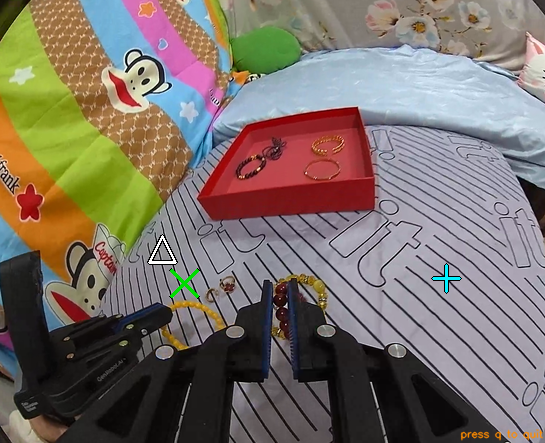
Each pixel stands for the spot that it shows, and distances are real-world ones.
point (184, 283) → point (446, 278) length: 31.3 centimeters.
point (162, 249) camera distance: 34.5 centimeters.
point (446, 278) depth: 17.5 centimeters.
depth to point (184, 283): 28.4 centimeters.
